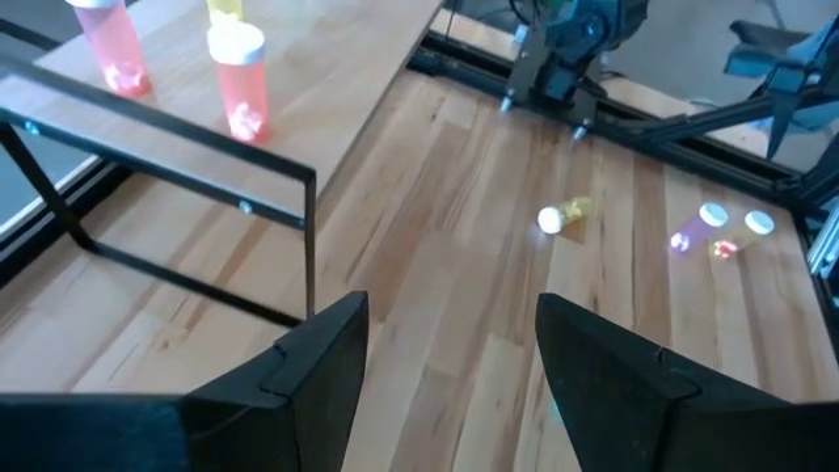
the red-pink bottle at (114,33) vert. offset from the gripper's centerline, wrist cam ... 83 mm up
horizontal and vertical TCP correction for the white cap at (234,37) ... 104 mm to the left, 78 mm up
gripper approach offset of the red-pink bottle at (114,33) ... 158 mm
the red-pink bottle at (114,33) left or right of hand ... left
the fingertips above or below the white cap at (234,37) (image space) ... below
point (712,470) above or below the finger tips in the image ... below
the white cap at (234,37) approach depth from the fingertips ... 133 mm
